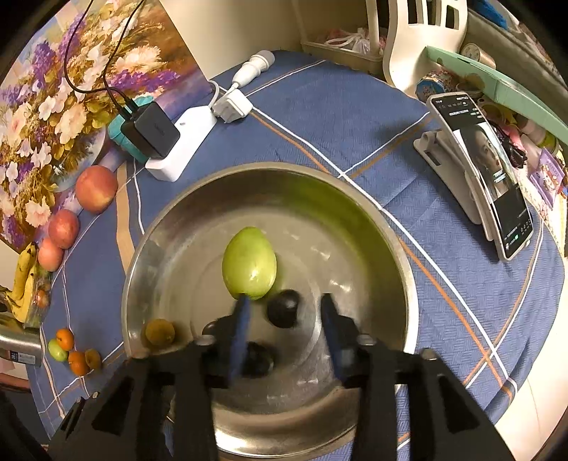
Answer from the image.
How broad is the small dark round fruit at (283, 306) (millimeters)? 21
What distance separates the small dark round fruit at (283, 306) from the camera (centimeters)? 14.3
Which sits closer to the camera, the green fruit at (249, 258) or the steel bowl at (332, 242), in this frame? green fruit
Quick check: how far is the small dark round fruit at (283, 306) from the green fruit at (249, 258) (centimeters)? 4.0
